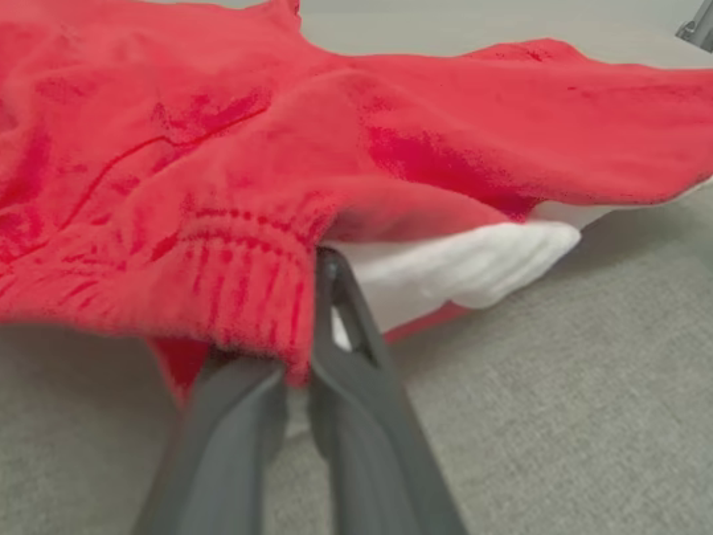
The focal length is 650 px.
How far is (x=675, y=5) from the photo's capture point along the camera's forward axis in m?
1.086

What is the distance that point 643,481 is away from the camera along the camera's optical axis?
0.612ft

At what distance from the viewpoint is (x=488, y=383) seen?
19.3cm

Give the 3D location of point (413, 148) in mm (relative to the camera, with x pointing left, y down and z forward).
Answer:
(-16, -33, 180)

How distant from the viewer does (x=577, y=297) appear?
23.2 centimetres

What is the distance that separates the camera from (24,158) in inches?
5.94

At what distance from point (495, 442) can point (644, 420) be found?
53mm

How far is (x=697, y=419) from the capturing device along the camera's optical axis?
20.8 cm

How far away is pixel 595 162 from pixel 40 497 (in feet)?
0.632

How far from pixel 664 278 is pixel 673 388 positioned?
5.6 centimetres

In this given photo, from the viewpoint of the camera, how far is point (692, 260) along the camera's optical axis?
0.270 metres

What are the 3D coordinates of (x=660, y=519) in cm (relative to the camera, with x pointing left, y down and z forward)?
(-8.0, 6.6, 17.9)

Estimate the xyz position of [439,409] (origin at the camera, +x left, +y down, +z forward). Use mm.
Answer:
(-22, 38, 181)

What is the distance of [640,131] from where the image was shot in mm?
240

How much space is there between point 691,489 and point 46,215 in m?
0.187

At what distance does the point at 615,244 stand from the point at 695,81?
70 millimetres

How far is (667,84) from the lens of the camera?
0.251 metres
